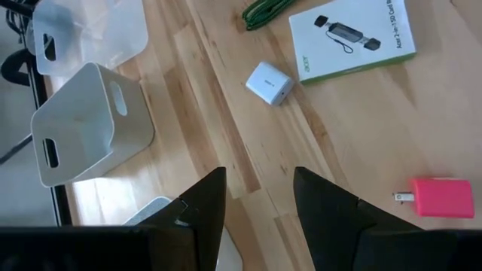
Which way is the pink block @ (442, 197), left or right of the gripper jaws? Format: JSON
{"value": "right"}
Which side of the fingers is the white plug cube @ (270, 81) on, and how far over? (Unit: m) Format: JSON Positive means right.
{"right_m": 0.02}
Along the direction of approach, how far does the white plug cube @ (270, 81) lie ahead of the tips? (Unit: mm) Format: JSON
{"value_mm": 198}
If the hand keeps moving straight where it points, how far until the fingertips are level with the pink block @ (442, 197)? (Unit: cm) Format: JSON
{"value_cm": 9}
